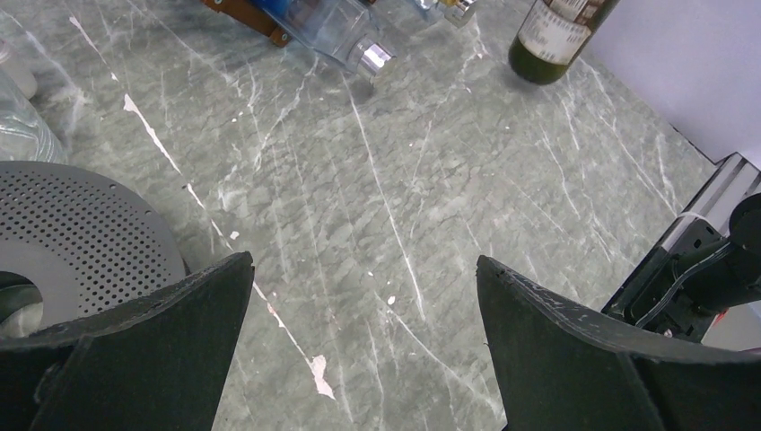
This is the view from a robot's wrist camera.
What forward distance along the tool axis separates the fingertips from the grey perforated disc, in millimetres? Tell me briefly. Something like 53 mm.
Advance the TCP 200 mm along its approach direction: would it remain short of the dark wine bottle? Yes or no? Yes
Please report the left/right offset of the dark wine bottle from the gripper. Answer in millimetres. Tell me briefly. I'd say 193 mm right.
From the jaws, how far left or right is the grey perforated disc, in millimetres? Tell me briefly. Maybe 171 mm left.
